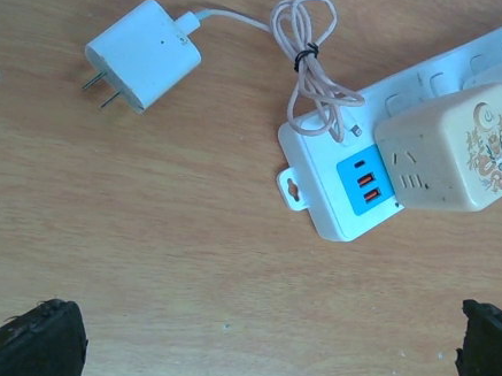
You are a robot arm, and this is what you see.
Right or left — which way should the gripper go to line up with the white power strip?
Right.
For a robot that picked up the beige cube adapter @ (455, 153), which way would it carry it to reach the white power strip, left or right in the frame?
Left.
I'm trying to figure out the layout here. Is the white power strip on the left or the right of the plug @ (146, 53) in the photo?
Right.
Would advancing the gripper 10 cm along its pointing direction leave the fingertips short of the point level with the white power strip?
Yes.
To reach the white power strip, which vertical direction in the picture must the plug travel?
Down.
